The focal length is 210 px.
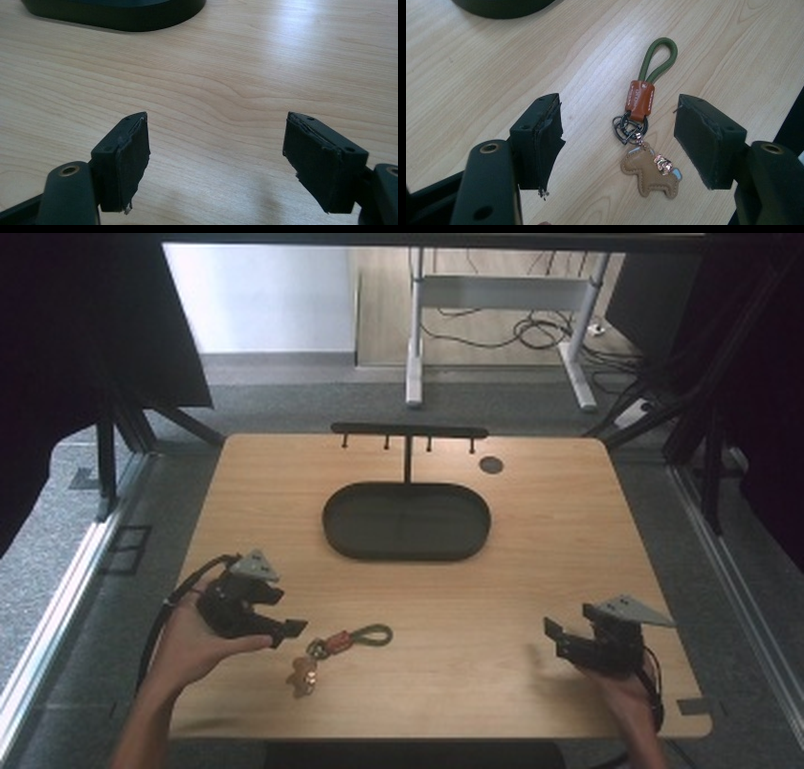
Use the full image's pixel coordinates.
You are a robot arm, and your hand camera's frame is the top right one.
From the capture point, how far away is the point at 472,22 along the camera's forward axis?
0.229 m

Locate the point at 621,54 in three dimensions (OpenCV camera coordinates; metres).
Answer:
(0.019, -0.064, 0.230)

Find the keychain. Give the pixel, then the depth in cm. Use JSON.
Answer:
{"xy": [645, 126], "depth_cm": 20.2}

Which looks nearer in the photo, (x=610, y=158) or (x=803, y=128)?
(x=610, y=158)

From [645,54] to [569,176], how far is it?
151mm

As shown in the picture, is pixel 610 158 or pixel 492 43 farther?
pixel 492 43

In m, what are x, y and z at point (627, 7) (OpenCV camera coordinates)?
(0.027, -0.126, 0.247)

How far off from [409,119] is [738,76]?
0.341m

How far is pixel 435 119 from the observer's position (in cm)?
19.7

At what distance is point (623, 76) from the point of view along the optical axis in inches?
8.78

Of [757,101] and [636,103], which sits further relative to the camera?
[757,101]

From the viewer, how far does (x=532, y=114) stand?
8.6 centimetres

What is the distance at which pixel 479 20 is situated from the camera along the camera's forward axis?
9.05 inches

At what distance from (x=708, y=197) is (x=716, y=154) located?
0.144 m

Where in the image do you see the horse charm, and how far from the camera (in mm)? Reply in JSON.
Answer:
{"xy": [649, 172], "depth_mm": 192}

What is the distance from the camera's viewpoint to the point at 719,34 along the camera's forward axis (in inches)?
9.70

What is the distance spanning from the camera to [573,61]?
22.4 cm

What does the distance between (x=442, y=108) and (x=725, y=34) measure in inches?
12.55

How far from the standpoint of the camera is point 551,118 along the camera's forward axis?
0.091 metres
